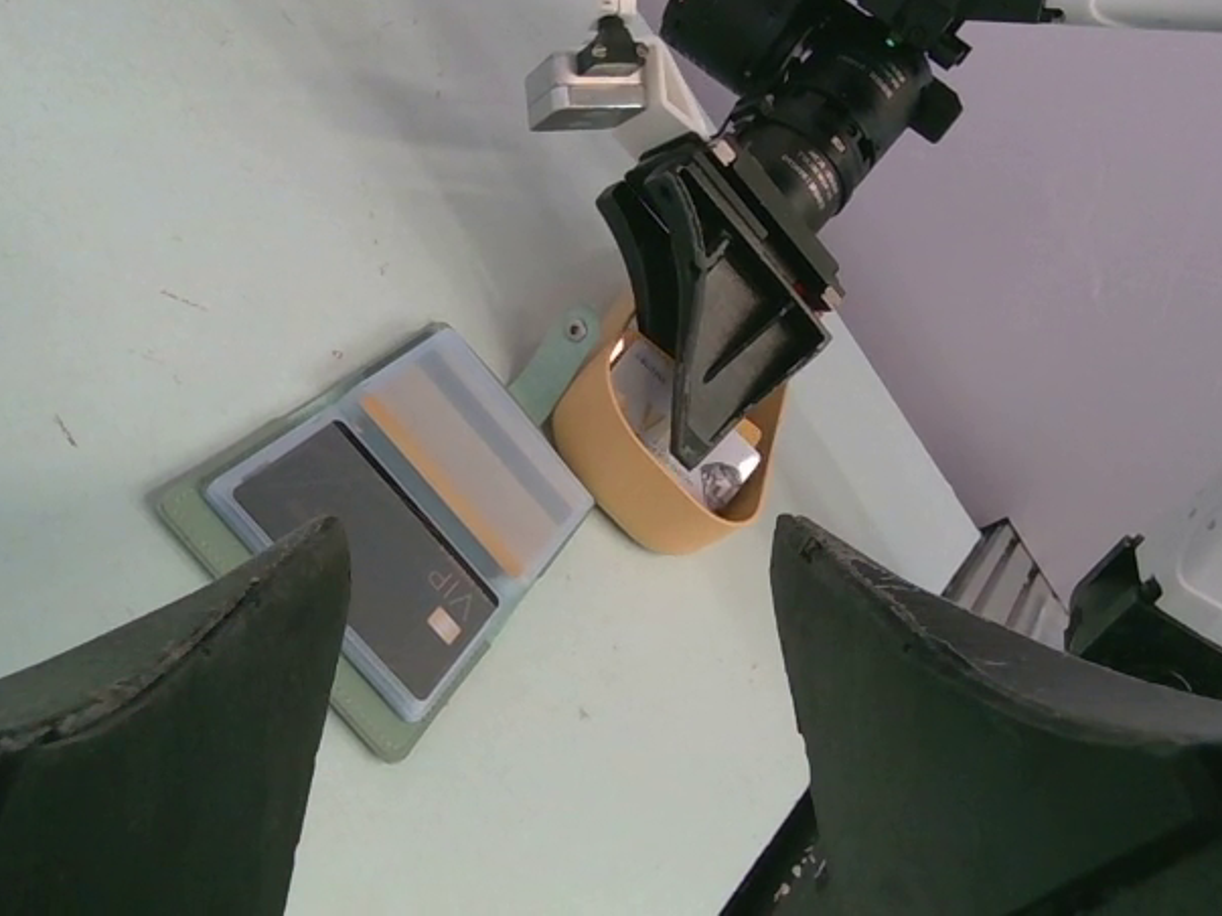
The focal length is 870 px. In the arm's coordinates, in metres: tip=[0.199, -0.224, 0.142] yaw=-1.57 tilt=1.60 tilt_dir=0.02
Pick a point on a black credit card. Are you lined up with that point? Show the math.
Black credit card: at (422, 602)
Spot straight below the gripper: (222, 764)
Error right in the image ≈ 0.047 m
Error up in the image ≈ 0.060 m
Image right, in the arm's axes = (cos(yaw), sin(yaw)) = (cos(-1.57), sin(-1.57)) = (0.001, -1.000)
Image up, in the arm's axes = (-sin(yaw), cos(yaw)) = (1.000, 0.001)
Move = error right * image right + error up * image up = 0.047 * (0.001, -1.000) + 0.060 * (1.000, 0.001) = (0.060, -0.047) m
Target = tip + move = (0.199, -0.224) + (0.060, -0.047) = (0.259, -0.271) m
Length of the move = sqrt(0.060^2 + (-0.047)^2) = 0.076 m
Lined up (within 0.02 m)? 0.076 >= 0.02, so no
